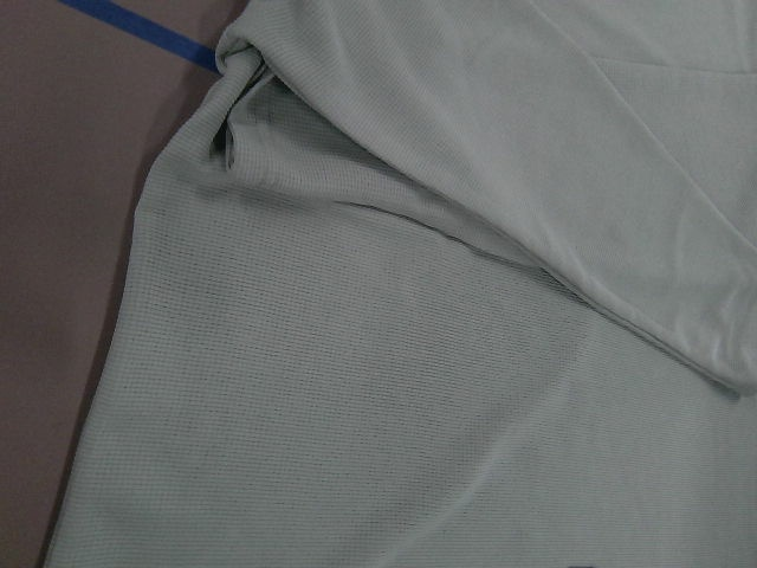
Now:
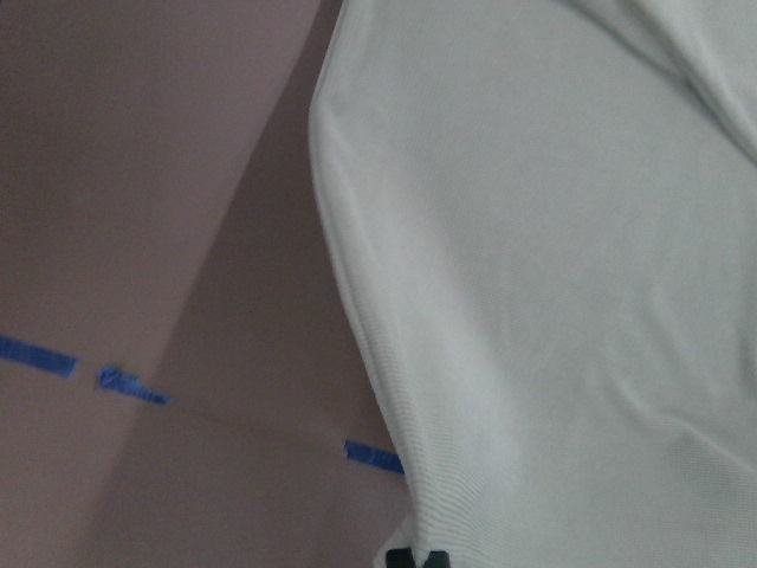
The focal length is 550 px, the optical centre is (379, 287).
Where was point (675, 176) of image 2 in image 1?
[543, 439]
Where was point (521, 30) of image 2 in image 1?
[346, 328]
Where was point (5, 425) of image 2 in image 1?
out of view
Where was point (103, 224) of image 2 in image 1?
out of view
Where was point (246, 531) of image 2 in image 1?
out of view
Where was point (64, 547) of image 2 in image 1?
out of view
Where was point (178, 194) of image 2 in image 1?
out of view
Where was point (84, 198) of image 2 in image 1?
out of view
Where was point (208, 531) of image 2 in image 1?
out of view
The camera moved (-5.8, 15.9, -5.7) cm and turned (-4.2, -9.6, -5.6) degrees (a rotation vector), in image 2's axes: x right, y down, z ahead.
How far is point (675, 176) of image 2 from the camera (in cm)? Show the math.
Same point in image 1: (543, 439)
Lens distortion: small
Without the rotation = (543, 439) rotated by (4.2, 9.6, 5.6) degrees = (630, 425)
Parallax in y = 425 − 176 = 249 px
Pixels from centre = 425 − 287 = 138 px
Depth = (focal length × move down − pixels from centre × move ahead) / parallax = (550 × 15.9 − 138 × (-5.7)) / 249 = (8745 − (-786.6)) / 249 = 9531.6 / 249 = 38.3 cm
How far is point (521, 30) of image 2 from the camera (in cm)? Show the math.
Same point in image 1: (346, 328)
Lens distortion: small
Without the rotation = (346, 328) rotated by (4.2, 9.6, 5.6) degrees = (436, 289)
Parallax in y = 289 − 30 = 259 px
Pixels from centre = 289 − 287 = 2 px
Depth = (focal length × move down − pixels from centre × move ahead) / parallax = (550 × 15.9 − 2 × (-5.7)) / 259 = (8745 − (-11.4)) / 259 = 8756.4 / 259 = 33.8 cm
